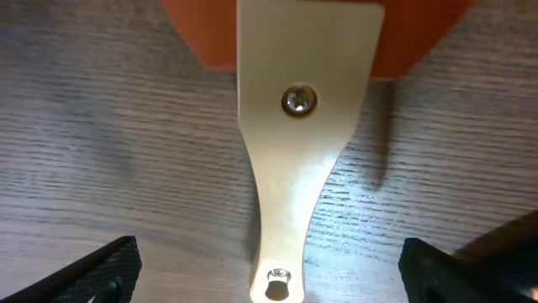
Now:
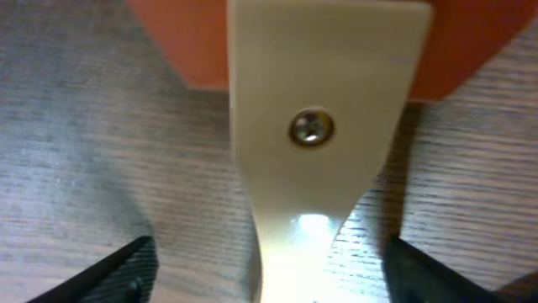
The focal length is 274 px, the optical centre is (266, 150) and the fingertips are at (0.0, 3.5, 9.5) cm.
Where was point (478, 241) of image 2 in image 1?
[443, 204]
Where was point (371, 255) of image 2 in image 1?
[354, 216]
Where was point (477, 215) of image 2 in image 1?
[440, 180]
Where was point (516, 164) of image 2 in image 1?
[469, 135]
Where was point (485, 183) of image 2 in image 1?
[445, 151]
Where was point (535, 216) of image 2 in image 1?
[488, 181]
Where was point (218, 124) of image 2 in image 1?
[225, 100]
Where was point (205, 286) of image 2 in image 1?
[212, 247]
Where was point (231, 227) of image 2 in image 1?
[234, 192]
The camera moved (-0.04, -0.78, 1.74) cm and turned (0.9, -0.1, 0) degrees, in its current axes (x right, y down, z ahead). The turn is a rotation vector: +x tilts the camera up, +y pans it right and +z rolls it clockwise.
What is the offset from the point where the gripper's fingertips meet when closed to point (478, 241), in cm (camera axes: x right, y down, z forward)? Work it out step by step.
Same point in image 1: (443, 204)
Lens distortion: small
Without the rotation = (443, 204) rotated by (-0.9, 0.1, 0) degrees = (444, 209)
Parallax in x = 444 − 478 = -34 px
Pixels from centre = 444 − 266 = 178 px
Depth = (focal length × move right − pixels from centre × move ahead) / parallax = (274 × (-0.04) − 178 × 1.74) / (-34) = (-10.96 − 309.72) / (-34) = -320.68 / (-34) = 9.4 cm
Right of the camera = (x − centre x) × depth / focal length = (478 − 266) × 9.4 / 274 = 7.3 cm
Down from the camera = (y − centre y) × depth / focal length = (241 − 150) × 9.4 / 274 = 3.1 cm
Offset = (right, down, depth) − fingertips = (7.3, 3.1, 9.4) − (0.0, 3.5, 9.5) = (7.3, -0.4, -0.1) cm
Would the fingertips close on that exact spot? no
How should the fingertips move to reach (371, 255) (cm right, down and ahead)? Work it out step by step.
Same point in image 1: (354, 216)
Lens distortion: small
Without the rotation = (354, 216) rotated by (-0.9, 0.1, 0) degrees = (355, 221)
Parallax in y = 221 − 255 = -34 px
Pixels from centre = 221 − 150 = 71 px
Depth = (focal length × move down − pixels from centre × move ahead) / parallax = (274 × (-0.78) − 71 × 1.74) / (-34) = (-213.72 − 123.54) / (-34) = -337.26 / (-34) = 9.9 cm
Right of the camera = (x − centre x) × depth / focal length = (371 − 266) × 9.9 / 274 = 3.8 cm
Down from the camera = (y − centre y) × depth / focal length = (255 − 150) × 9.9 / 274 = 3.8 cm
Offset = (right, down, depth) − fingertips = (3.8, 3.8, 9.9) − (0.0, 3.5, 9.5) = (3.8, 0.3, 0.4) cm
Would the fingertips close on that exact spot? maybe
